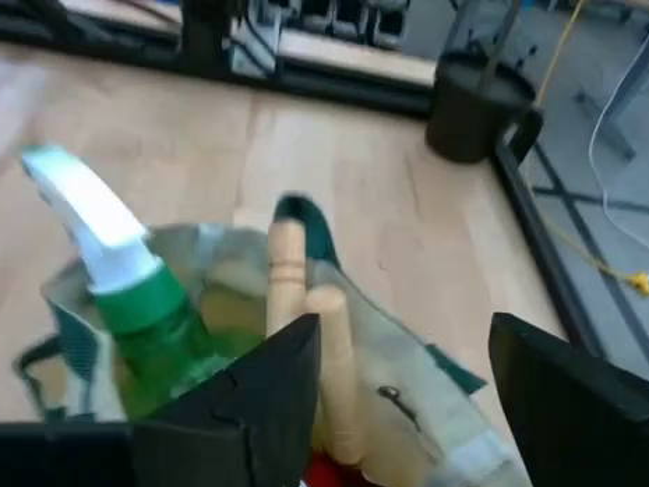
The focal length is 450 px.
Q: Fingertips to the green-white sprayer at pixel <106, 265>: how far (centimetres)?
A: The gap is 11 centimetres.
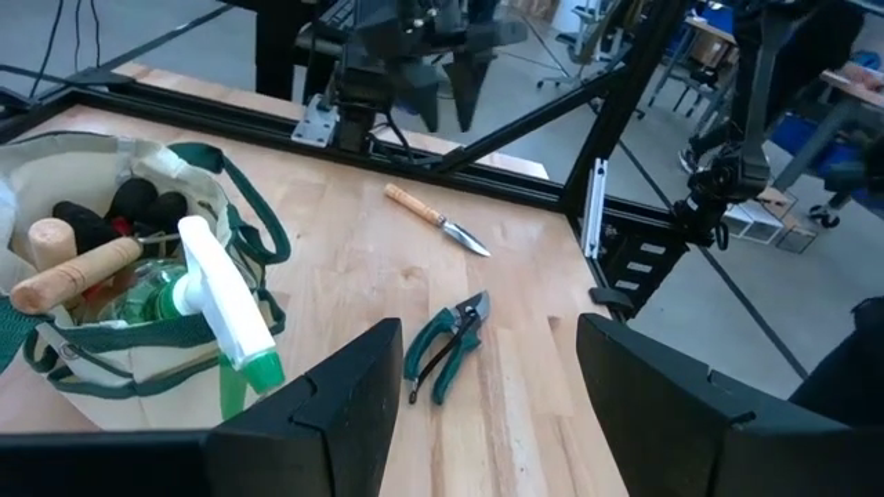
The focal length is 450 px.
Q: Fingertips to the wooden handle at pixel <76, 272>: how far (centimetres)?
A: The gap is 20 centimetres.
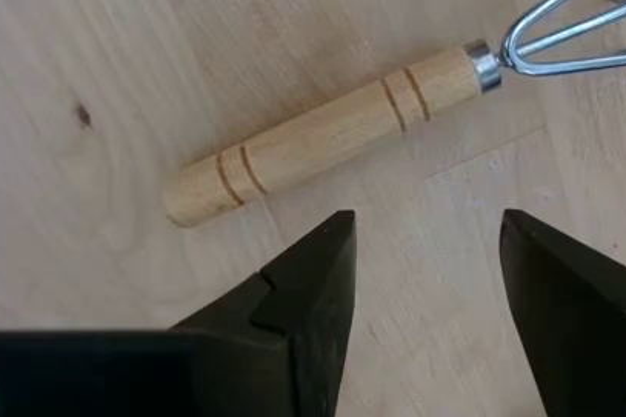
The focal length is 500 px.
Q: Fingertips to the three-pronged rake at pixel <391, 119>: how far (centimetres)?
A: The gap is 3 centimetres.
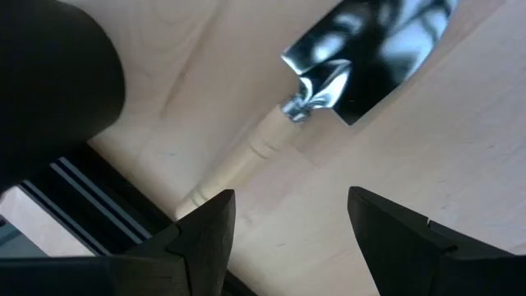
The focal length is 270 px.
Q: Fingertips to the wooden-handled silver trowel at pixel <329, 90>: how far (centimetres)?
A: The gap is 5 centimetres.
